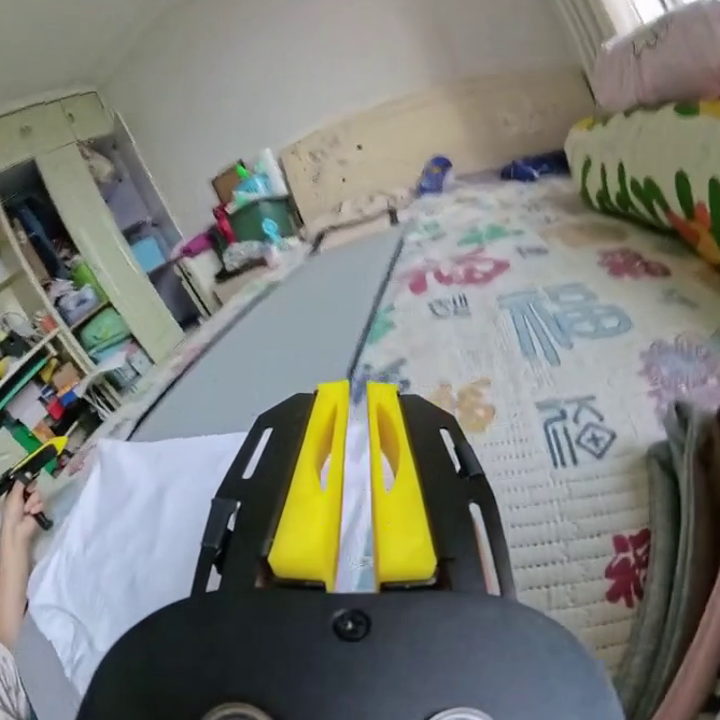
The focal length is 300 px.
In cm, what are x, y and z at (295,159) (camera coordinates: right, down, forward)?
(-75.6, -244.6, 325.4)

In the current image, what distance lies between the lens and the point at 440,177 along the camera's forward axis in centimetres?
289.2

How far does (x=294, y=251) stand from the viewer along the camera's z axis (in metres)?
2.871

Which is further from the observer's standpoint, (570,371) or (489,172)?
(489,172)

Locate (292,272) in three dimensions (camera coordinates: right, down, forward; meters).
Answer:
(-0.434, -0.570, 1.920)

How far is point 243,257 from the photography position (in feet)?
10.438

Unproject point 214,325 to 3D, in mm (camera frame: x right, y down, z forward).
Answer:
(-884, -224, 1742)

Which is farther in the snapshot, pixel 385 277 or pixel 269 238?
pixel 269 238

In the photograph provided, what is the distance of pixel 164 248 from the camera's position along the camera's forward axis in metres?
4.285

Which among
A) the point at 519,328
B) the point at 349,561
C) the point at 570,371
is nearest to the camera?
the point at 349,561

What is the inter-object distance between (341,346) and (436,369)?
290 millimetres

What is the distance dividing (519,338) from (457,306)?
0.730ft

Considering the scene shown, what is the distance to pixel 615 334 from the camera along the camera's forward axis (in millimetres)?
498

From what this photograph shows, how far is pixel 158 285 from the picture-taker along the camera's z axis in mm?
4264

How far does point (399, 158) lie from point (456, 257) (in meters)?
2.696

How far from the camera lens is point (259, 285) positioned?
215.6 cm

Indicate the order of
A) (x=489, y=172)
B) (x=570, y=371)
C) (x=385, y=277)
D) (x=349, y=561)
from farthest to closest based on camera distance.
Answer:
(x=489, y=172) > (x=385, y=277) > (x=570, y=371) > (x=349, y=561)

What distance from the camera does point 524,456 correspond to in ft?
1.251

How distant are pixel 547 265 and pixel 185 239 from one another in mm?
4511

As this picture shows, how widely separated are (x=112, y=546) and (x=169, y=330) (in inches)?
182.81

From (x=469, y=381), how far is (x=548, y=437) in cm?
18.0

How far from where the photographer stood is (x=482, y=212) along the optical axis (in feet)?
5.208
